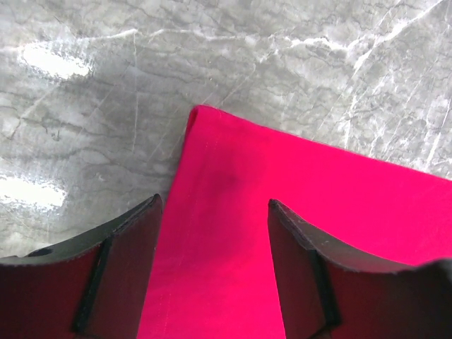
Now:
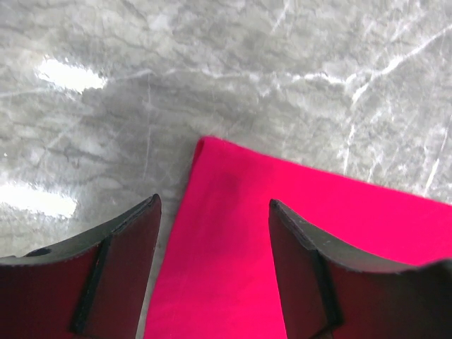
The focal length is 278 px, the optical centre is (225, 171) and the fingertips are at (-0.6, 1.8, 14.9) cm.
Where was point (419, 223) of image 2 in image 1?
[420, 199]
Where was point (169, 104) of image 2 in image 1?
[158, 69]
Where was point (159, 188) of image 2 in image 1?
[151, 164]
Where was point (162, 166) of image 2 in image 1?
[152, 138]
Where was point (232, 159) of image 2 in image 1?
[228, 131]
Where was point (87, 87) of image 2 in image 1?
[64, 48]
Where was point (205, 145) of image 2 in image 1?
[198, 116]
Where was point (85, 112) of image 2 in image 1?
[64, 77]
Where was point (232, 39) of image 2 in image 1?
out of view
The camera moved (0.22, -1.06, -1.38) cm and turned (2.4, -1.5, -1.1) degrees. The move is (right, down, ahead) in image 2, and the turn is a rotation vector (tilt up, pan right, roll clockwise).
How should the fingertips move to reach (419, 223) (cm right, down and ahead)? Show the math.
In image 1: (420, 199)
Lens distortion: small
With the camera's turn undone = (420, 199) rotated by (-2.4, 1.5, 1.1) degrees = (431, 215)
Parallax in x = 431 - 419 = 12 px
Pixels from centre = 431 - 225 = 206 px
Depth = (focal length * move right - pixels from centre * move ahead) / parallax = (278 * 0.22 - 206 * (-1.38)) / 12 = (61.16 - (-284.28)) / 12 = 345.44 / 12 = 28.8 cm
Right of the camera ≈ 20.5 cm
Down from the camera ≈ 5.5 cm
Offset = (right, down, depth) - fingertips = (20.5, 5.5, 28.8) - (-0.6, 1.8, 14.9) = (21.1, 3.7, 13.9) cm
Would the fingertips close on that exact spot? no
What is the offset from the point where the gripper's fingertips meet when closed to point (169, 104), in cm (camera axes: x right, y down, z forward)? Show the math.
In image 1: (158, 69)
Lens distortion: small
With the camera's turn undone = (158, 69) rotated by (-2.4, 1.5, 1.1) degrees = (168, 81)
Parallax in y = 81 - 104 = -23 px
Pixels from centre = 81 - 171 = -90 px
Depth = (focal length * move down - pixels from centre * move ahead) / parallax = (278 * (-1.06) - (-90) * (-1.38)) / (-23) = (-294.68 - 124.2) / (-23) = -418.88 / (-23) = 18.2 cm
Right of the camera = (x - centre x) * depth / focal length = (169 - 225) * 18.2 / 278 = -3.7 cm
Down from the camera = (y - centre y) * depth / focal length = (104 - 171) * 18.2 / 278 = -4.4 cm
Offset = (right, down, depth) - fingertips = (-3.7, -4.4, 18.2) - (-0.6, 1.8, 14.9) = (-3.1, -6.2, 3.3) cm
Would the fingertips close on that exact spot? no
